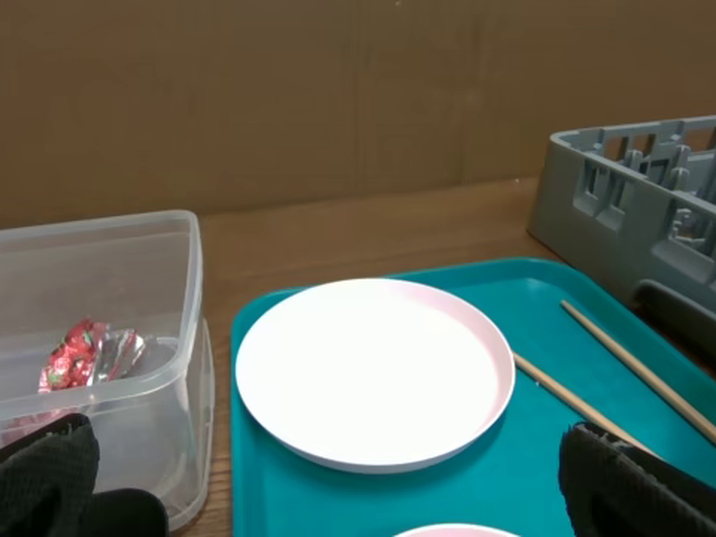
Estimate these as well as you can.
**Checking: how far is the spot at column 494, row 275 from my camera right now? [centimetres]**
Estimated at 44.5 centimetres.

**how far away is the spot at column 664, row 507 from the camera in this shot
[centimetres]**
Approximately 7.0 centimetres.

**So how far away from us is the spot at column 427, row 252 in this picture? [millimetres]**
I'd estimate 503 millimetres.

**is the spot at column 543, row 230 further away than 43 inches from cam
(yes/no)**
no

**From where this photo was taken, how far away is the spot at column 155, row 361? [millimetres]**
Approximately 353 millimetres.

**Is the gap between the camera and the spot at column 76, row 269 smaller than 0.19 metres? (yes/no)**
no

